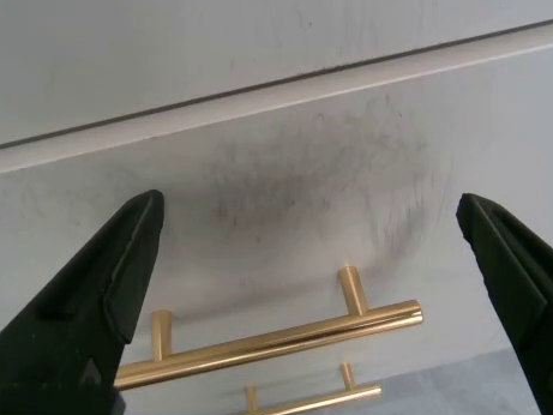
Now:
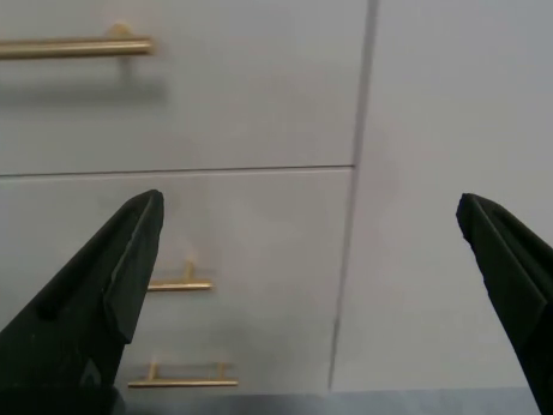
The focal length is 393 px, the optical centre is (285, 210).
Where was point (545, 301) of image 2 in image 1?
on the gripper
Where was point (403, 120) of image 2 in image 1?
out of view
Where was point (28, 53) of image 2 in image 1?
out of view
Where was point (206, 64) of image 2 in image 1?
out of view
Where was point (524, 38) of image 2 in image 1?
out of view
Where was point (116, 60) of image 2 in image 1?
out of view
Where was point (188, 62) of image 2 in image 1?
out of view
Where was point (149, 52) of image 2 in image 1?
out of view
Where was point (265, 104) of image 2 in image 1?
out of view
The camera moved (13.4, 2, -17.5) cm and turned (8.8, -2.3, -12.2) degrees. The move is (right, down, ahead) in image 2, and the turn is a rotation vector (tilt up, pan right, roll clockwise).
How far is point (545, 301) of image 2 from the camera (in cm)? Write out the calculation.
Same point in image 1: it moves with the camera, so can't triangulate
Depth ≈ 8.5 cm
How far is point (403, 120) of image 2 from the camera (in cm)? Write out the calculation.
Same point in image 1: out of view, so can't triangulate
Depth ≈ 30.7 cm
